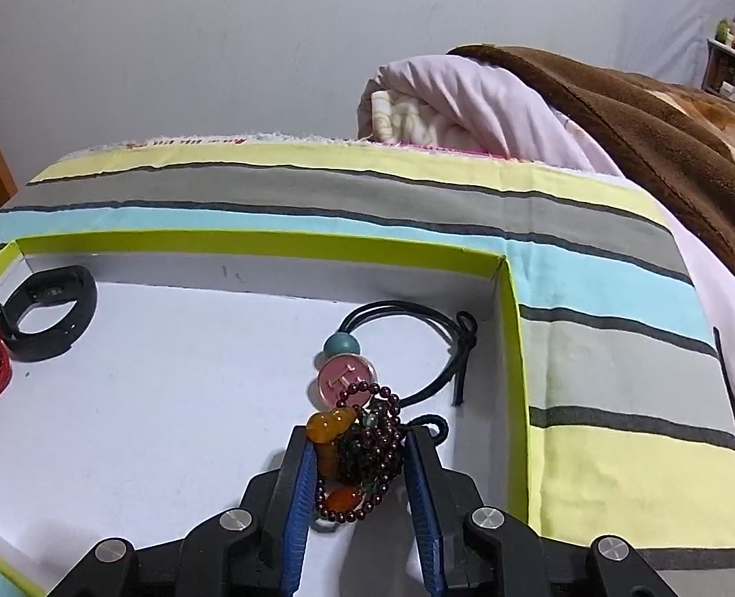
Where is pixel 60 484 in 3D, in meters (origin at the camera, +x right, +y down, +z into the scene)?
(-0.118, 0.069, 0.117)

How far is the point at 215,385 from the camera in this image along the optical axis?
0.492 feet

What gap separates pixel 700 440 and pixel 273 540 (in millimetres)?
161

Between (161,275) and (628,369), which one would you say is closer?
(628,369)

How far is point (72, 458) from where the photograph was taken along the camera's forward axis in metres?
0.12

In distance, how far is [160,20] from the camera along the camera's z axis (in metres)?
0.84

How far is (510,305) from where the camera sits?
0.448 ft

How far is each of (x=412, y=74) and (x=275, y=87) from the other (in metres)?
0.73

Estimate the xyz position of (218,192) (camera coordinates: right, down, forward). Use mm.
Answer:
(-97, -71, 255)

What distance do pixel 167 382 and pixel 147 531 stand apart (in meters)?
0.06

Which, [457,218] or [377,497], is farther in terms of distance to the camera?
[457,218]

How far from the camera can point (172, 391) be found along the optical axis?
0.15m

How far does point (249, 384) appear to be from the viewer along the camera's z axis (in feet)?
0.49

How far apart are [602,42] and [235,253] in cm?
167.4

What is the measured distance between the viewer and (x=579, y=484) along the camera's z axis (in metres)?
0.12

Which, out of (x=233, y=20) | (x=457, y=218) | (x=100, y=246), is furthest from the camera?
(x=233, y=20)

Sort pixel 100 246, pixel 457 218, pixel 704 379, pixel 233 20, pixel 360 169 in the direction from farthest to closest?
pixel 233 20, pixel 360 169, pixel 457 218, pixel 100 246, pixel 704 379

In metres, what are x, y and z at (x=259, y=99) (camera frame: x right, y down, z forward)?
(-0.307, -0.586, 1.092)

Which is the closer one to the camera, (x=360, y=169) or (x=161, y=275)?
(x=161, y=275)

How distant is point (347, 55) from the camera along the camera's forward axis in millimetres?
1066

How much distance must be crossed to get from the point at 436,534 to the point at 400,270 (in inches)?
4.42

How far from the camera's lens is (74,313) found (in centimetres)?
16.5

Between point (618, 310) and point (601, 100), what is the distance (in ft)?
1.22
